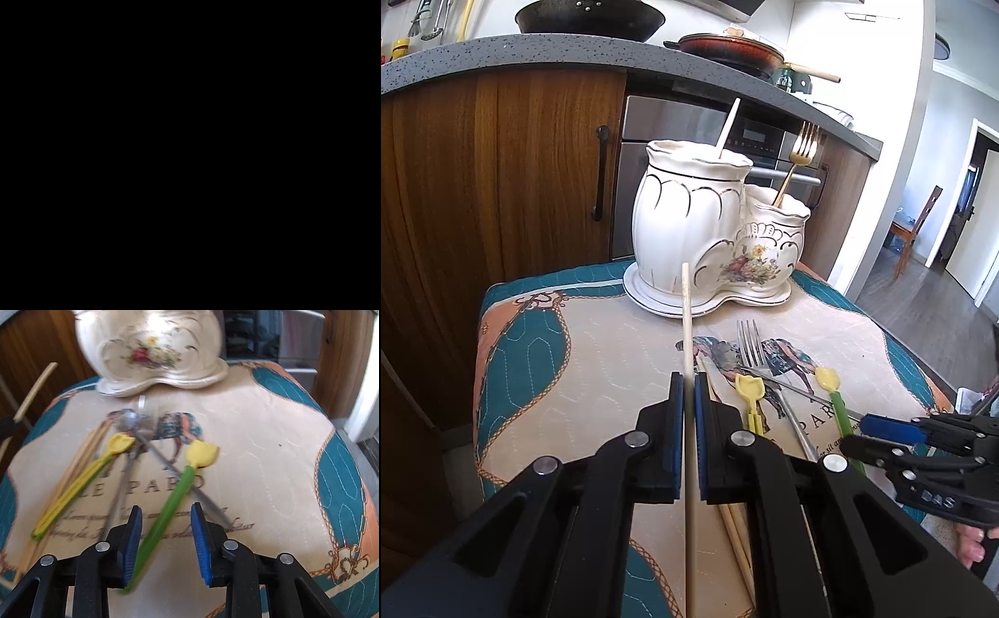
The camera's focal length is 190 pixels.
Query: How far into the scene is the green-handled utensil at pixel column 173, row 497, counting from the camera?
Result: 13.6 centimeters
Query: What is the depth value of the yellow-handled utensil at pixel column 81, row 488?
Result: 14.7 centimeters
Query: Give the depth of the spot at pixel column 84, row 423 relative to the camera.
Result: 21.8 centimeters
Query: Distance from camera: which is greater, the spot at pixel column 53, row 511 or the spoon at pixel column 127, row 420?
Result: The spoon at pixel column 127, row 420
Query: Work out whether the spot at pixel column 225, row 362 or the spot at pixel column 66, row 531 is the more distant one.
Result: The spot at pixel column 225, row 362
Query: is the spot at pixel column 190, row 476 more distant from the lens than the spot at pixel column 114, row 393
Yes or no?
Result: No
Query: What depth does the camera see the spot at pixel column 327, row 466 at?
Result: 13.9 centimeters
